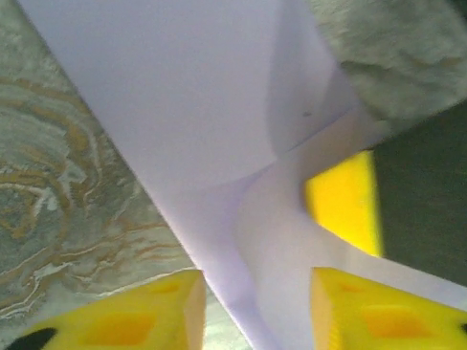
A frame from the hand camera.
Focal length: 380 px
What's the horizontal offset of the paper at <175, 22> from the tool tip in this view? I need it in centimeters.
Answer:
3cm to the left
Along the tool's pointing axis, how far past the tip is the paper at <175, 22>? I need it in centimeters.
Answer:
8cm
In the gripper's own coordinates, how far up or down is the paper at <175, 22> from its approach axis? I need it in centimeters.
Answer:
5cm up
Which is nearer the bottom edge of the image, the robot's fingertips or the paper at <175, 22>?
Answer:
the robot's fingertips
